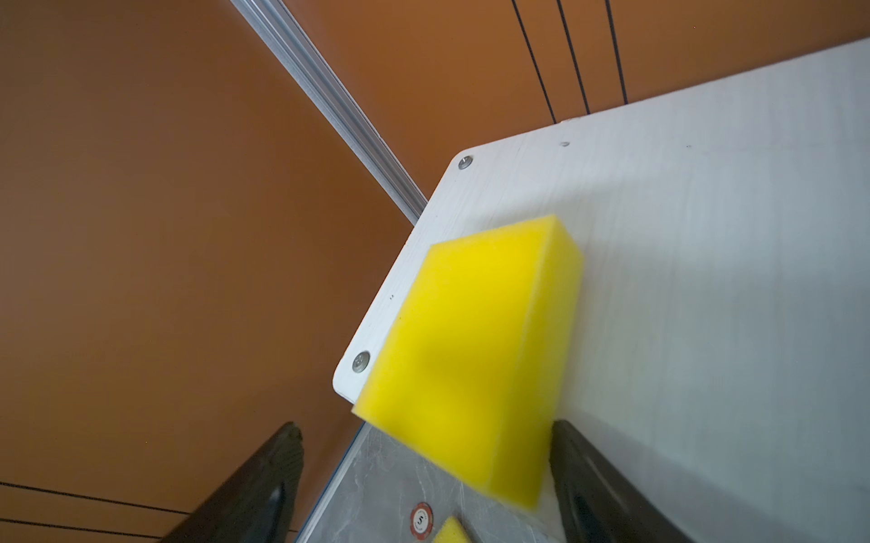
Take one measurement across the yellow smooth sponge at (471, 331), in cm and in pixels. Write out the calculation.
True size ≈ 7.1 cm
Endpoints: (404, 301), (562, 374)
Size in the image = √((562 - 404)² + (374 - 301)²) = 174 px
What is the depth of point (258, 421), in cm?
52.1
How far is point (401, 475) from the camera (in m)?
0.501
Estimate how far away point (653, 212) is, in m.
0.128
